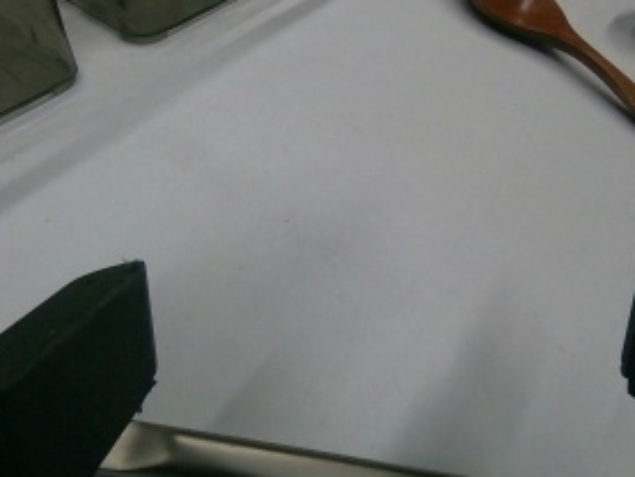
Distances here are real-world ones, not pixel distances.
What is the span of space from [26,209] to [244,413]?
0.296 ft

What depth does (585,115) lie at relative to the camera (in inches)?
8.12

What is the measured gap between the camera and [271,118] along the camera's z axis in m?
0.186

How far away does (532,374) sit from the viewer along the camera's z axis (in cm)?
13.3

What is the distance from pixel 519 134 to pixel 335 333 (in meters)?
0.117

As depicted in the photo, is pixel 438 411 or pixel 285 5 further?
pixel 285 5

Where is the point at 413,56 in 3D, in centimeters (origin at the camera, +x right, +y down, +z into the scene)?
(4.3, -8.1, 22.0)

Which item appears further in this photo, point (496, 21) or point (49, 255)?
point (496, 21)

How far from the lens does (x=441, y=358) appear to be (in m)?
0.134

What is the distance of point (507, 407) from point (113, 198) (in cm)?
13.0

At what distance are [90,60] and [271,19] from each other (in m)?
0.079

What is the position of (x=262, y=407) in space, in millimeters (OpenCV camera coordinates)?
(-13, 41, 122)

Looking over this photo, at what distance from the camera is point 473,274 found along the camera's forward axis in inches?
5.98

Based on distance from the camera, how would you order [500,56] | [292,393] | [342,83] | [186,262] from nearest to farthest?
1. [292,393]
2. [186,262]
3. [342,83]
4. [500,56]

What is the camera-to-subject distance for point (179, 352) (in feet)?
0.423

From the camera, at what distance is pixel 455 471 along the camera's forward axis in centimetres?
11.7

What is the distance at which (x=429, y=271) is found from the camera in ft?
0.496

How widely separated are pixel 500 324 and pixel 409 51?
13.5 centimetres

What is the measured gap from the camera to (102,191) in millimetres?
158

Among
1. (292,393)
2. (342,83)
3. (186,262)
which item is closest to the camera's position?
(292,393)

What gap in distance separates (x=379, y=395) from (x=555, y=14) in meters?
0.204

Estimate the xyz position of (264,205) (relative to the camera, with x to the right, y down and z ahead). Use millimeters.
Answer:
(-17, -11, 161)

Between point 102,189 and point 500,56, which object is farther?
point 500,56
